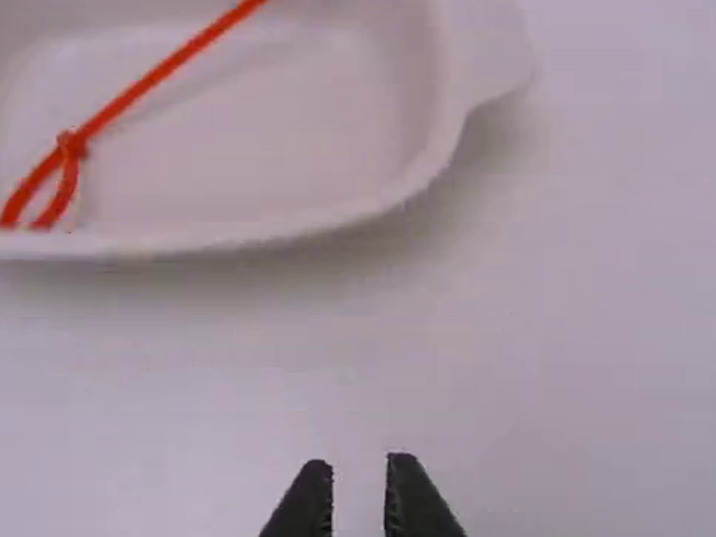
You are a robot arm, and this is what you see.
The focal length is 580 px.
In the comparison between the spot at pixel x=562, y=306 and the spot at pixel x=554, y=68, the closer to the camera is the spot at pixel x=562, y=306.
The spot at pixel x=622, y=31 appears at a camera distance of 24.4 cm.
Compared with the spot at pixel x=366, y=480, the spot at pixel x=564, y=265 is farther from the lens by 2.9 cm.
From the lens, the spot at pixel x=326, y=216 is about 15.8 cm away.
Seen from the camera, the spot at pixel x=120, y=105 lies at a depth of 22.2 cm.
